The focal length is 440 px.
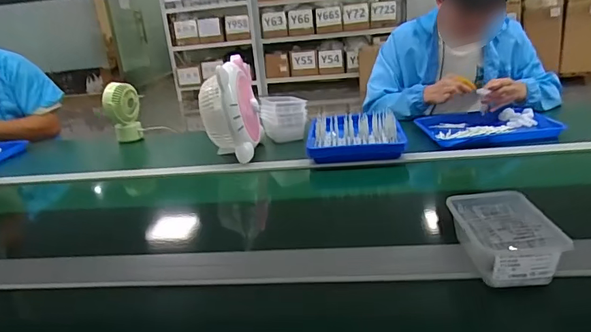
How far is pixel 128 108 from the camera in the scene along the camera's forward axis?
4.885ft

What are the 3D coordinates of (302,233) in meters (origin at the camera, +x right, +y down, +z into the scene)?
(0.023, 0.214, 1.404)

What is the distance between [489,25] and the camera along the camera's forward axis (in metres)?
1.385

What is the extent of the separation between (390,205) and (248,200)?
1.270 ft

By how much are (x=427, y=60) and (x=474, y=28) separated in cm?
17.9

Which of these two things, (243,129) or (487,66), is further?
(487,66)

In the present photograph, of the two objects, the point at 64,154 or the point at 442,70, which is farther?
the point at 64,154

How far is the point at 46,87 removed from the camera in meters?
1.759

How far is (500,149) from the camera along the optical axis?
112.9cm

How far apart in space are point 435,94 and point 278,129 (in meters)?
0.478

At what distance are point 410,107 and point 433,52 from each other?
244mm

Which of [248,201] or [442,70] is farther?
[442,70]

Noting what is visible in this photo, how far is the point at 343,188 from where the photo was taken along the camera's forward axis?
117.9cm

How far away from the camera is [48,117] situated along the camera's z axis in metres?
1.836

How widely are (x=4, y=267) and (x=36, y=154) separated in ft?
1.377

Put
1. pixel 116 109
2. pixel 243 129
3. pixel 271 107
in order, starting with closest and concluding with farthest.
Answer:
pixel 243 129 < pixel 271 107 < pixel 116 109

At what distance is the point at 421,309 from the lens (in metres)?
0.714

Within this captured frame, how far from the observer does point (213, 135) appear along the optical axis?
3.772 ft

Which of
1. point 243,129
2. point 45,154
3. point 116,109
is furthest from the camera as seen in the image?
point 45,154

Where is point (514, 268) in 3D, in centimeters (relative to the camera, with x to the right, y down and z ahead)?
(27.9, 13.0, 56.0)

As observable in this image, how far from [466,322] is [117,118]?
1.199 m

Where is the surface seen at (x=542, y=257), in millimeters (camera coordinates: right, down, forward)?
(309, 114, 549)

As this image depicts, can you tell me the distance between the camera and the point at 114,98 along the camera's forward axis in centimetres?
143.0
